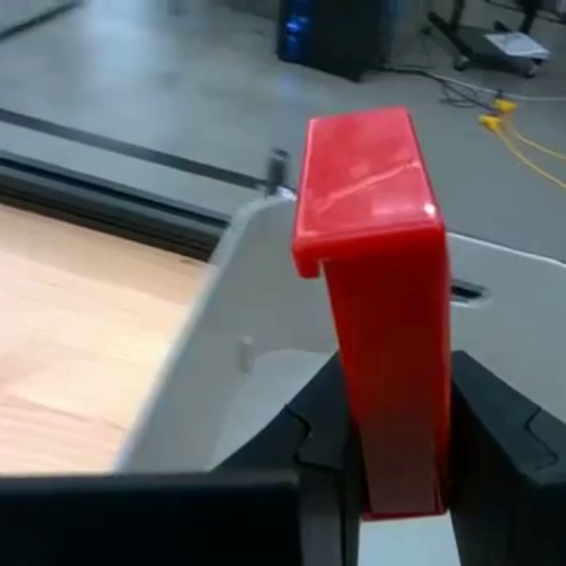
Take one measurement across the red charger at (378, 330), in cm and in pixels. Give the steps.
Actual span ≈ 6.8 cm
Edge pixels: (354, 113), (399, 516)
Span in pixels = √((399 − 354)² + (516 − 113)²) = 406 px
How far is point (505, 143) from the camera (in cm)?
238.6
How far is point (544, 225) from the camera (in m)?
1.935
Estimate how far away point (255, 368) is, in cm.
22.5
